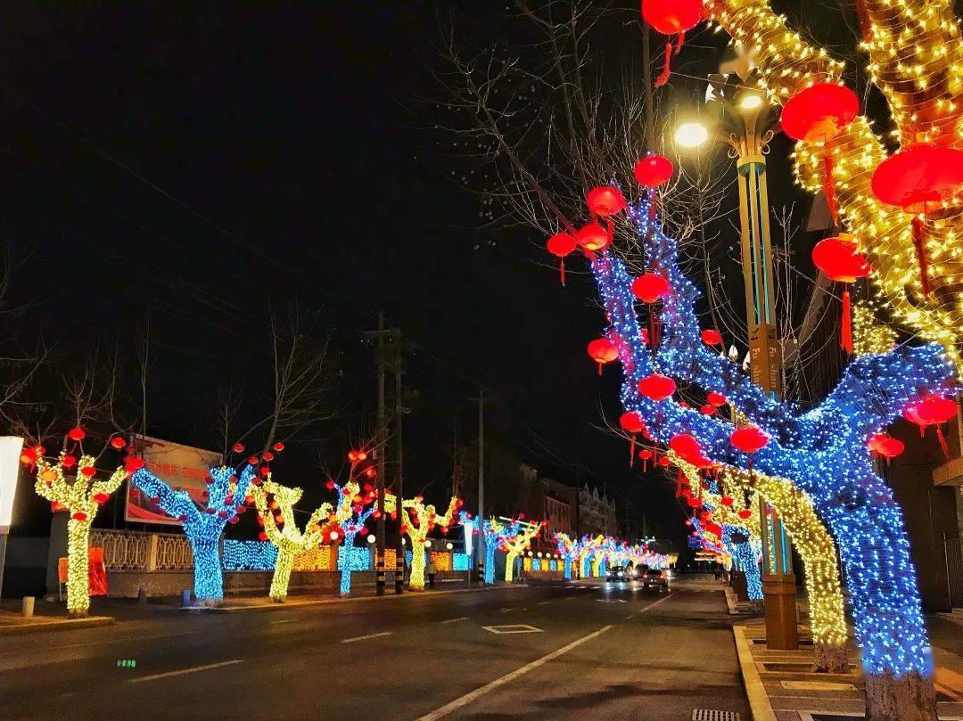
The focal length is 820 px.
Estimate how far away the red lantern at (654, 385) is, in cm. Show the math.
Opposite edges: (637, 387), (676, 387)
Actual size ≈ 39.3 cm
Size in pixels = 676 - 637 = 39 px
Depth = focal length · actual size / size in pixels = 820 · 39.3 / 39 = 826.3 cm
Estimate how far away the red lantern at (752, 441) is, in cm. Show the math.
Opposite edges: (729, 439), (769, 439)
Actual size ≈ 36.8 cm
Size in pixels = 769 - 729 = 40 px
Depth = focal length · actual size / size in pixels = 820 · 36.8 / 40 = 754.4 cm
